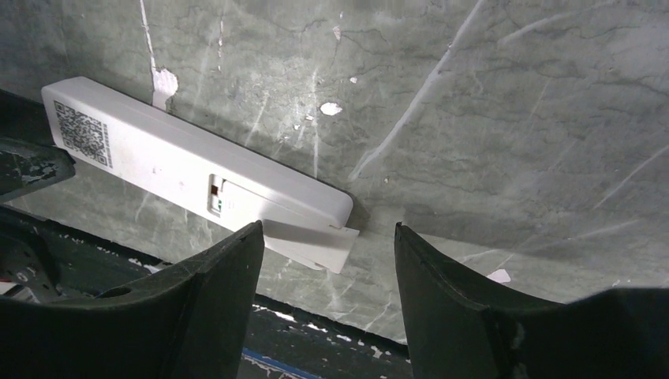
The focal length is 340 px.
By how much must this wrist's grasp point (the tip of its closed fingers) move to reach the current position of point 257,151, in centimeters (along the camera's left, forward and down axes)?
(3.3, 1.0, -3.5)

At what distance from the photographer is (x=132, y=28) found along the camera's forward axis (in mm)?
145

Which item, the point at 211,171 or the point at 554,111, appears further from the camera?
the point at 211,171

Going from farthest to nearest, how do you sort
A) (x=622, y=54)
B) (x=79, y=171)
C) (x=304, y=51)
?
(x=79, y=171), (x=304, y=51), (x=622, y=54)

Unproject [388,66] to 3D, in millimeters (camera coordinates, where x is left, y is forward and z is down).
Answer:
(-17, 122, -43)

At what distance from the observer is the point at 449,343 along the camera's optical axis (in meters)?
0.073

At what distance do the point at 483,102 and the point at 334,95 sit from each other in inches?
2.16

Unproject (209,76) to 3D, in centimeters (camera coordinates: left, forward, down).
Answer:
(5.6, 14.6, -4.8)

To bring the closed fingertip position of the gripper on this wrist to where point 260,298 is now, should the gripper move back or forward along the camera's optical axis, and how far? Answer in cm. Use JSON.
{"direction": "forward", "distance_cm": 7.4}

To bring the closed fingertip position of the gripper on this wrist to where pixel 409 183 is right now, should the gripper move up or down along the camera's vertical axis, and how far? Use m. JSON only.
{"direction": "up", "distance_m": 0.020}

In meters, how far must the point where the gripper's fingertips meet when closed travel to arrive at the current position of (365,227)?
0.023

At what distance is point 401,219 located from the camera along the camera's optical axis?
0.155 m

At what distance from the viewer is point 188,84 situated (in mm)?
151

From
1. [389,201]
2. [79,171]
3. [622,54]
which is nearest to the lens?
[622,54]

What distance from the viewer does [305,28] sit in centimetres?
12.4

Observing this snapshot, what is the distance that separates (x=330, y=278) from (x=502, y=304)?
13.4cm

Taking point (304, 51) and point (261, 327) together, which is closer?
point (304, 51)

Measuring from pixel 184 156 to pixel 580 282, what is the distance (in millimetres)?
177

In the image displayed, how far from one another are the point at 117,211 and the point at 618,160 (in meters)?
0.263

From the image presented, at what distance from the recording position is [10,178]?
142mm

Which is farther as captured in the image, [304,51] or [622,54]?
[304,51]

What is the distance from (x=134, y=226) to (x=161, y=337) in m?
0.188

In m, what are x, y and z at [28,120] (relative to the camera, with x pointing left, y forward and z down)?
(0.160, 0.174, -0.035)

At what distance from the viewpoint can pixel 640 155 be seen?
0.368ft

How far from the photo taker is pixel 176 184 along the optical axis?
156 mm

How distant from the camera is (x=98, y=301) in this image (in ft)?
0.214

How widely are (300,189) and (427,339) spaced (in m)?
0.080
